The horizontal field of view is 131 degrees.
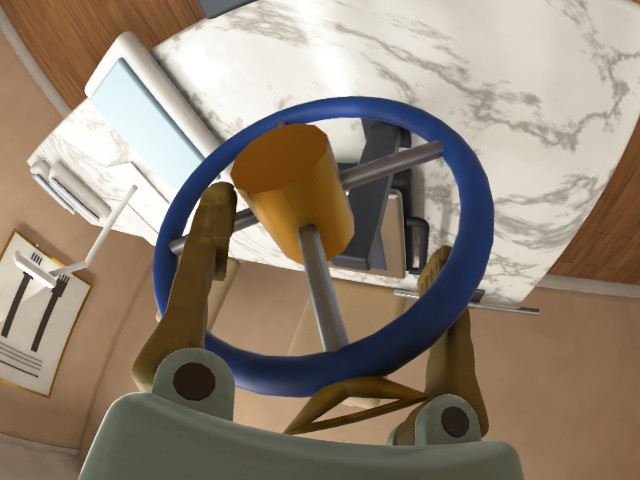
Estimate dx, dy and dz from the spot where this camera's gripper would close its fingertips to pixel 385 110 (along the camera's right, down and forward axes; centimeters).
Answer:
(3.4, -8.1, 2.5)

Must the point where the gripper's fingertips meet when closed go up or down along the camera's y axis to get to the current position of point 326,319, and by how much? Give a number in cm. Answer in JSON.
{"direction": "down", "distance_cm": 3.0}

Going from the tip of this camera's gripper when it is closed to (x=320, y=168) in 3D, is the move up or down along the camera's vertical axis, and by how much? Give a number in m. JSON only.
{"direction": "up", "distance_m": 0.028}

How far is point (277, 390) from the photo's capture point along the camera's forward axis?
0.287ft

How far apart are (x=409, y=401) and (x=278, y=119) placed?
0.620 ft

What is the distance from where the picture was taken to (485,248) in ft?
0.305

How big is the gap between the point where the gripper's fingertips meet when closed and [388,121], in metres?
0.090

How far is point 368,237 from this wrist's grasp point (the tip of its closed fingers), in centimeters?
10.1

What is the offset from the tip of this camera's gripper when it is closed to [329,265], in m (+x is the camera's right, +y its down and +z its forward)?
(0.013, 0.054, 0.449)

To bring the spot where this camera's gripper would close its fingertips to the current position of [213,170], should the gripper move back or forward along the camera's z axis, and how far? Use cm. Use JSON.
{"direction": "forward", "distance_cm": 4.8}

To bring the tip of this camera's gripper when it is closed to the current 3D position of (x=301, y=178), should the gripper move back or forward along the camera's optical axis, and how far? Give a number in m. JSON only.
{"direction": "back", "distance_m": 0.029}

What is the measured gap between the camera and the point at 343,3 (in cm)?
20.3

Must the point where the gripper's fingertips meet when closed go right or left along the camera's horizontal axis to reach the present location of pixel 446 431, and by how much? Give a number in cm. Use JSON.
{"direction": "right", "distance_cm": 2.4}

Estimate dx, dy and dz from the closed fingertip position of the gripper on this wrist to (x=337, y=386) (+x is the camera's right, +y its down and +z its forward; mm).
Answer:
(-2, 49, -53)

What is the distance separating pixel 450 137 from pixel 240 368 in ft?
0.473

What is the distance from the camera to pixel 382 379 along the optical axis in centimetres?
8.2

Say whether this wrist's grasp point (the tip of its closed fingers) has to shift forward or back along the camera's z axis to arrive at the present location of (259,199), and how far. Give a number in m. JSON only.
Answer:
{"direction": "back", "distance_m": 0.024}

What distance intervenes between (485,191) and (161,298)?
160mm

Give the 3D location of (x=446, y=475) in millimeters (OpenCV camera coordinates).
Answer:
(23, 42, 34)

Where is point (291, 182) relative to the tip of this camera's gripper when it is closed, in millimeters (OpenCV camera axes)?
(-18, -21, -30)
